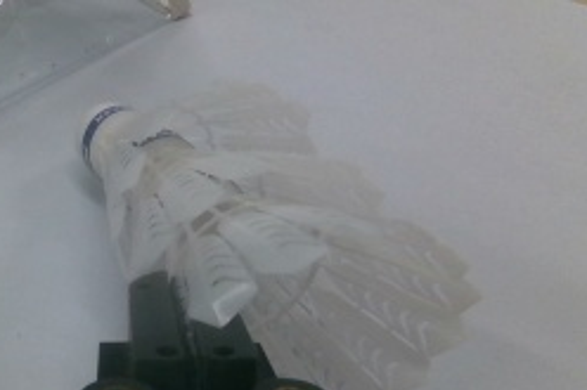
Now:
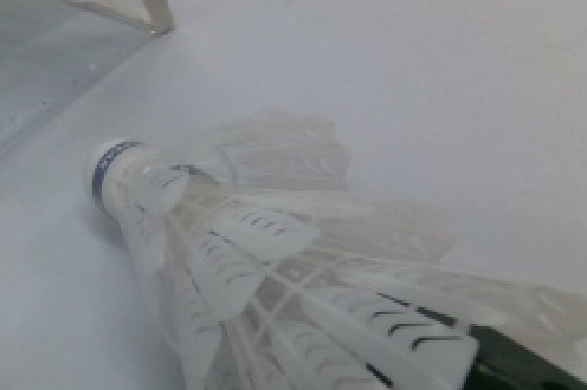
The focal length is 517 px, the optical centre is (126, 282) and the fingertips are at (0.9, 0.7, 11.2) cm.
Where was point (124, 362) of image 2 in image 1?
[77, 301]
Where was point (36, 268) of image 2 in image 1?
[16, 210]
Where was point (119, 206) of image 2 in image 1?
[98, 161]
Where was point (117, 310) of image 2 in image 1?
[82, 256]
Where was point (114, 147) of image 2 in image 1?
[104, 110]
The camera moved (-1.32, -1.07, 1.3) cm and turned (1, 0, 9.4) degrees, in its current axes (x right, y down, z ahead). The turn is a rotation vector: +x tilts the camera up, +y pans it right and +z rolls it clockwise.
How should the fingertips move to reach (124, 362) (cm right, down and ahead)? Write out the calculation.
In image 1: (77, 301)
Lens distortion: small
Without the rotation = (77, 301) rotated by (-1, 0, -9.4) degrees = (81, 318)
Shift in y = 318 - 362 = -44 px
Pixels from centre = 318 - 282 = 36 px
Depth = (focal length * move down - pixels from centre * move ahead) / shift = (517 * (-1.07) - 36 * 1.3) / (-44) = (-553.19 - 46.8) / (-44) = -599.99 / (-44) = 13.6 cm
Right of the camera = (x - centre x) * depth / focal length = (124 - 126) * 13.6 / 517 = -0.1 cm
Down from the camera = (y - centre y) * depth / focal length = (362 - 282) * 13.6 / 517 = 2.1 cm
From the fingertips = (right, down, depth) - fingertips = (-0.1, 2.1, 13.6) - (0.9, 0.7, 11.2) = (-1.0, 1.4, 2.4) cm
Between the fingers? no
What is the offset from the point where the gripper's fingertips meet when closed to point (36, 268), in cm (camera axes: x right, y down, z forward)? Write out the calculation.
In image 1: (16, 210)
Lens distortion: small
Without the rotation = (16, 210) rotated by (-1, 0, -9.4) degrees = (7, 238)
Shift in y = 238 - 268 = -30 px
Pixels from centre = 238 - 282 = -44 px
Depth = (focal length * move down - pixels from centre * move ahead) / shift = (517 * (-1.07) - (-44) * 1.3) / (-30) = (-553.19 - (-57.2)) / (-30) = -495.99 / (-30) = 16.5 cm
Right of the camera = (x - centre x) * depth / focal length = (36 - 126) * 16.5 / 517 = -2.9 cm
Down from the camera = (y - centre y) * depth / focal length = (268 - 282) * 16.5 / 517 = -0.4 cm
From the fingertips = (right, down, depth) - fingertips = (-2.9, -0.4, 16.5) - (0.9, 0.7, 11.2) = (-3.8, -1.1, 5.3) cm
Between the fingers? no
